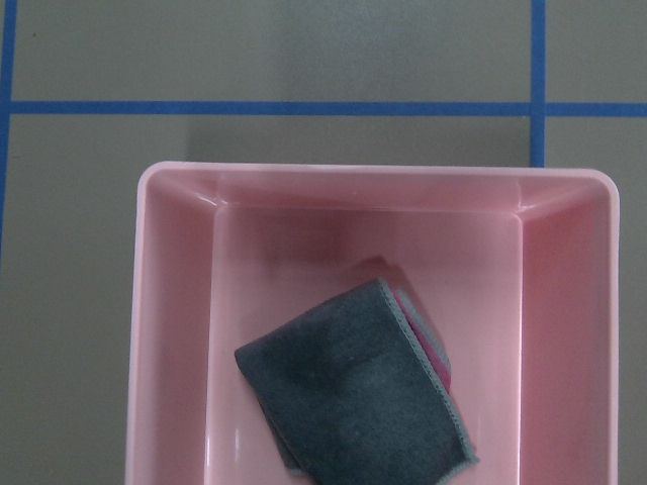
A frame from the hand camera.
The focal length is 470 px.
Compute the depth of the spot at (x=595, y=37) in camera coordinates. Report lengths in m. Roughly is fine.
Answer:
0.34 m.
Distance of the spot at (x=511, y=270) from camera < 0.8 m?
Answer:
Yes.
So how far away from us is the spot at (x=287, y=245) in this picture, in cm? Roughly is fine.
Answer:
34 cm.
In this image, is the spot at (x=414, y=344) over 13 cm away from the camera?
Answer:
Yes.
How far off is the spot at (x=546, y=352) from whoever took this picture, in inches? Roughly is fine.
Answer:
12 in.
